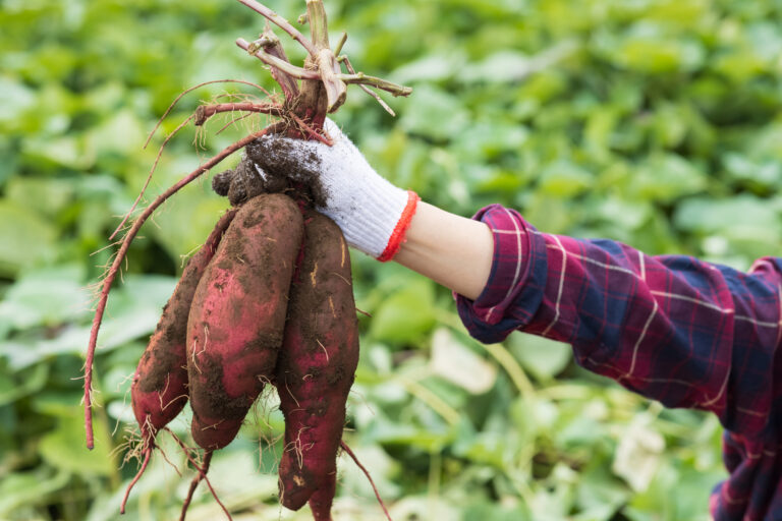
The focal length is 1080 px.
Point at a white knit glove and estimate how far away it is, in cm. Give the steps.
Position in the image: (342, 188)
Edge pixels: (271, 135), (403, 233)
Span in the image = √((403 − 271)² + (233 − 135)²) = 164 px
Real span ≈ 15.0 cm
Distance = focal length × real span ÷ span in the image = 1080 × 15.0 ÷ 164 = 98.8 cm
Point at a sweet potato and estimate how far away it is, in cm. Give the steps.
Position in the image: (240, 316)
Edge pixels: (206, 447), (273, 194)
Span in the image = √((273 − 206)² + (447 − 194)²) = 262 px
Real span ≈ 22.7 cm
Distance = focal length × real span ÷ span in the image = 1080 × 22.7 ÷ 262 = 93.6 cm
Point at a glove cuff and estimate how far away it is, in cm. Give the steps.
Position in the image: (400, 228)
Edge pixels: (385, 262), (416, 193)
Span in the image = √((416 − 385)² + (262 − 193)²) = 76 px
Real span ≈ 7.0 cm
Distance = focal length × real span ÷ span in the image = 1080 × 7.0 ÷ 76 = 99.5 cm
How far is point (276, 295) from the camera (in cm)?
93.7
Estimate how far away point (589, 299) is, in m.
1.03
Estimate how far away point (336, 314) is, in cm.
95.8
